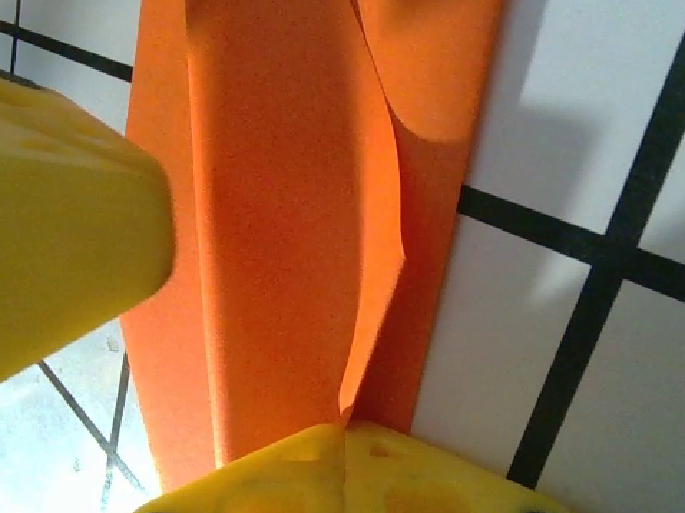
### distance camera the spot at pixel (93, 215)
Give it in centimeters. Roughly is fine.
I'd say 6 centimeters.

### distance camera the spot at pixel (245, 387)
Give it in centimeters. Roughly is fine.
I'd say 10 centimeters.

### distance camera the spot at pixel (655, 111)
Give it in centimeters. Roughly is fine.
I'd say 6 centimeters.

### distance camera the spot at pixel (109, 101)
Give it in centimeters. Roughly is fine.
I'd say 15 centimeters.

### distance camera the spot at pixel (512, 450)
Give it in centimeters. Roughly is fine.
I'd say 8 centimeters.

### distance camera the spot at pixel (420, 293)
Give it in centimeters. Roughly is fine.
I'd say 8 centimeters.

